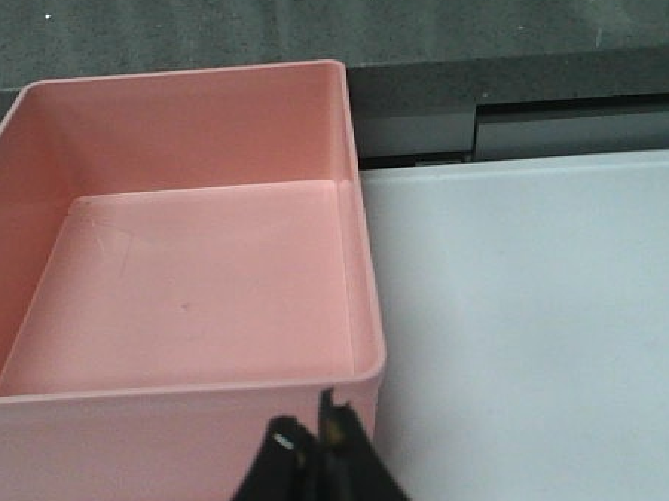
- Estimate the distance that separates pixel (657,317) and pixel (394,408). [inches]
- 7.1 in
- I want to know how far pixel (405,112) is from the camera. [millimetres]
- 585 mm
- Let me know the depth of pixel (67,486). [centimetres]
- 34.3 cm
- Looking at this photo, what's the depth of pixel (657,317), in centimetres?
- 46.5 cm
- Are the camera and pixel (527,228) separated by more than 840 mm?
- nope
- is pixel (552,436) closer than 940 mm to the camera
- yep
